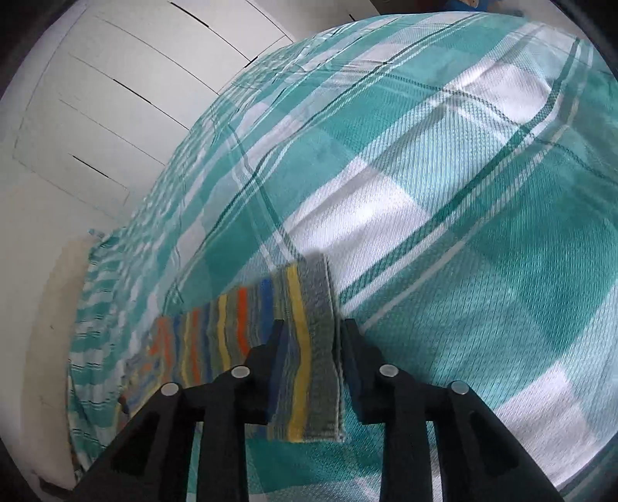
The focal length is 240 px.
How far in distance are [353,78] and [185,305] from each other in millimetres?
335

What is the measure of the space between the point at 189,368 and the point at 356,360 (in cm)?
20.4

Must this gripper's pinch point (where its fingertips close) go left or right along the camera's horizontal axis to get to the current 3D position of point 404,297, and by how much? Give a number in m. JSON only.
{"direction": "right", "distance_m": 0.043}

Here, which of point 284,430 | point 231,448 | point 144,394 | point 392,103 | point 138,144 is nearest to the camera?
point 231,448

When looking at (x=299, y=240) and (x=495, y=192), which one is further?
(x=299, y=240)

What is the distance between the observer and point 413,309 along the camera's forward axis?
103 mm

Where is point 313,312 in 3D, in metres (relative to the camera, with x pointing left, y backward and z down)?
(0.000, -0.137, 0.027)

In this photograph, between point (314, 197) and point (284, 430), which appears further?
point (314, 197)

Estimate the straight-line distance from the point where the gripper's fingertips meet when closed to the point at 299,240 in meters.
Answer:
0.065

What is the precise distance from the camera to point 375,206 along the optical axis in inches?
5.35

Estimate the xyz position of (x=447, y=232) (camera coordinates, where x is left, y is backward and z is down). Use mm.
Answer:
(-67, -104, -17)

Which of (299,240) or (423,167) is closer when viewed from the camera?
(423,167)

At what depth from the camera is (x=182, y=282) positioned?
28.3 cm

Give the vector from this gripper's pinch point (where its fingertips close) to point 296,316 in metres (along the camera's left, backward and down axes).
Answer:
(0.011, -0.014, -0.006)

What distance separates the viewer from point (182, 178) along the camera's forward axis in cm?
57.6

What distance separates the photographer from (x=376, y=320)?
0.371 feet

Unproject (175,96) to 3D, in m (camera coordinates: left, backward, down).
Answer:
(1.096, -1.301, -1.354)

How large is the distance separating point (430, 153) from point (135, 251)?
100.6cm

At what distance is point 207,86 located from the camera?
1.362 meters

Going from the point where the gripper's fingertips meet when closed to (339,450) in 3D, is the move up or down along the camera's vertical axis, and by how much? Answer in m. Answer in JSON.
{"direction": "down", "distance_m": 0.057}

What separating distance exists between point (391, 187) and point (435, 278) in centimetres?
6.3

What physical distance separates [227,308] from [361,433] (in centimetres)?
14.5

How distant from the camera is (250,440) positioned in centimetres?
12.7

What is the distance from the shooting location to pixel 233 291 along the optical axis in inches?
7.69

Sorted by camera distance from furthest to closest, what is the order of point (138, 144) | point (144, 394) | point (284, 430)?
1. point (138, 144)
2. point (144, 394)
3. point (284, 430)

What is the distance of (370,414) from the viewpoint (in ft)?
0.216

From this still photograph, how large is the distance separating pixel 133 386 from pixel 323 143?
55.3cm
